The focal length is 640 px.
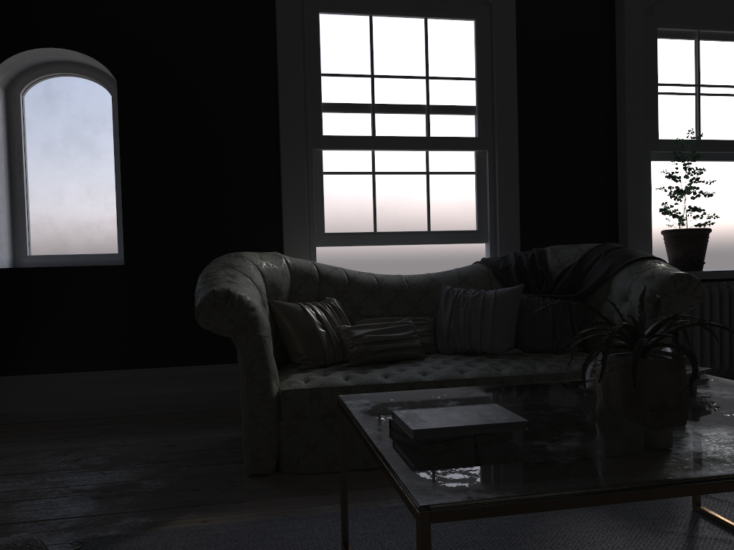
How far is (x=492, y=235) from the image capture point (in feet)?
16.3

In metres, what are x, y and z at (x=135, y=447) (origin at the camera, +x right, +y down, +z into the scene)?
(-1.36, 0.94, 3.73)

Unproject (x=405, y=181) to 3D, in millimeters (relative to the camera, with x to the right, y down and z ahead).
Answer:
(296, -820, 4903)

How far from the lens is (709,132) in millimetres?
5327

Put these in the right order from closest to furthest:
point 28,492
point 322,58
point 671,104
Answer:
1. point 28,492
2. point 322,58
3. point 671,104

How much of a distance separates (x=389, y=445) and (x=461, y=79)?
3.92m

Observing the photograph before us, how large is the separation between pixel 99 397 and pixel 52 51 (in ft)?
8.13

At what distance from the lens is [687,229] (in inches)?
199

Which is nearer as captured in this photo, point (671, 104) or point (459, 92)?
point (459, 92)

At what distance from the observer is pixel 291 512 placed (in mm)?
2664

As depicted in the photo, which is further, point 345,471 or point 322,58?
point 322,58

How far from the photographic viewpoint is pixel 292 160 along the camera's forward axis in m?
4.63

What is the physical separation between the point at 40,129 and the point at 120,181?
682mm

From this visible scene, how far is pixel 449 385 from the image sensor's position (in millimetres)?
3314

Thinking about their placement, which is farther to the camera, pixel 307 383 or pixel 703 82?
pixel 703 82

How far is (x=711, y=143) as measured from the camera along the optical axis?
17.4 feet

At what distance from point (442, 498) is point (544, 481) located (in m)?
0.23

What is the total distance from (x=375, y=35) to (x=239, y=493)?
3.46m

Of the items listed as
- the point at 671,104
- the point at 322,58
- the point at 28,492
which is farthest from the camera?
the point at 671,104

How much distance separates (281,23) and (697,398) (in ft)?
12.5

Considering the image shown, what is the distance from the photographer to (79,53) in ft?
14.7

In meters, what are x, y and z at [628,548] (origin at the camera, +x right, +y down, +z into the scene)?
(0.92, 0.92, 2.24)

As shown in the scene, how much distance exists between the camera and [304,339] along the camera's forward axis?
3650 millimetres
